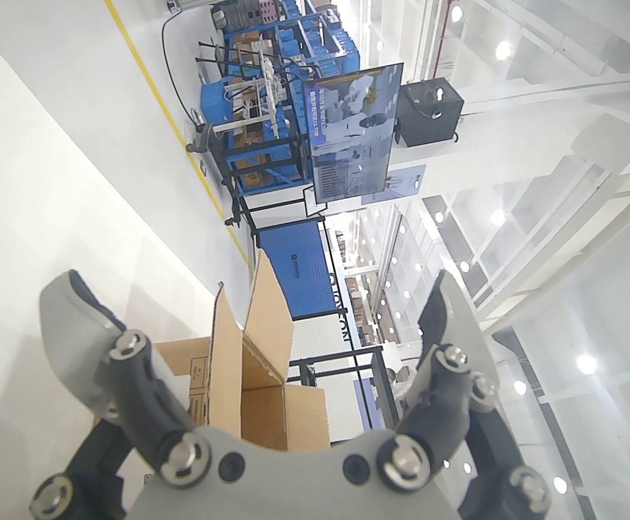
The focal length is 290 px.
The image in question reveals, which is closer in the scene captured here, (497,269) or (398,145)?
(398,145)

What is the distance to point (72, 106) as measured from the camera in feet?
3.75

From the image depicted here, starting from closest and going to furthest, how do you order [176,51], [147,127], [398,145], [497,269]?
[147,127], [176,51], [398,145], [497,269]

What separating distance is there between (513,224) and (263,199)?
3815 mm

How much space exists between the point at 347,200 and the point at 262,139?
4.531 ft

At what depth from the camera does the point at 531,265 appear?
4.30 meters

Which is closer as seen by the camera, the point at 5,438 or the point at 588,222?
the point at 5,438

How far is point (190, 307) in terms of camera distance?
21.76 inches

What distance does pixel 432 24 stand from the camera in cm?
437.1

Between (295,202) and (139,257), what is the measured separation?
3.50 metres

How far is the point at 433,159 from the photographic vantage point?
364.2 centimetres

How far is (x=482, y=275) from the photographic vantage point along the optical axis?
5.14m

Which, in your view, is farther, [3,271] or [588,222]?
[588,222]

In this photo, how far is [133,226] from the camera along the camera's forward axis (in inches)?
15.79

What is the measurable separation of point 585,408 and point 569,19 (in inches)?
197.78

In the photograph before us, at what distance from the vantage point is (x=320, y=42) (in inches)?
165.38

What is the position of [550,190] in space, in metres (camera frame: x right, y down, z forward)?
(3.244, -0.958, 4.105)

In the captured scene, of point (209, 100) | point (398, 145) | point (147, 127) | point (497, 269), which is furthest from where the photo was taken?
point (497, 269)

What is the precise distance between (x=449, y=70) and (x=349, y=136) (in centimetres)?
296.0

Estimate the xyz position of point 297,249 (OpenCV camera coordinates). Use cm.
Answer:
(-24.8, -14.2, 413.1)

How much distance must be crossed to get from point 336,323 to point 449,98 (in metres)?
2.95

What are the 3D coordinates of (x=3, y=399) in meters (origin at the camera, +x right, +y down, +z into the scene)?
(-0.215, 0.097, 0.173)

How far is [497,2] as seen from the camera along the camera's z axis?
3.89 metres
